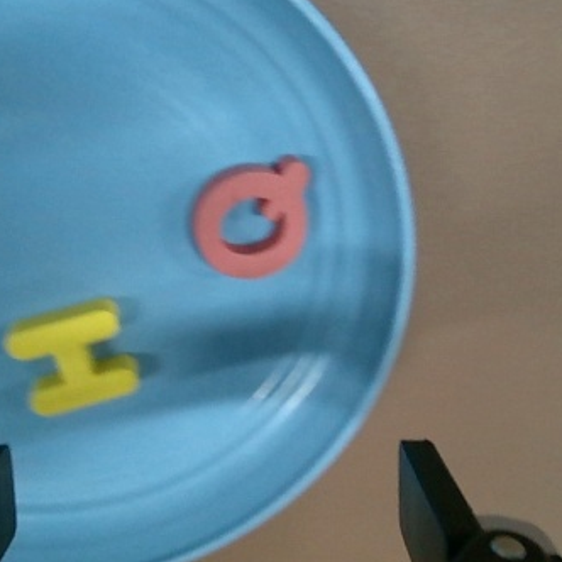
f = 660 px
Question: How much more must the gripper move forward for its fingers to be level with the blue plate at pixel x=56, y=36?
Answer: That'd be 1.4 cm.

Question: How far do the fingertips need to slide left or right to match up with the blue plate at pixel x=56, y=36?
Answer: My estimate is 3.8 cm to the left.

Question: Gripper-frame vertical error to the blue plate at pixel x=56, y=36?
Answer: Move the gripper 10.3 cm up.

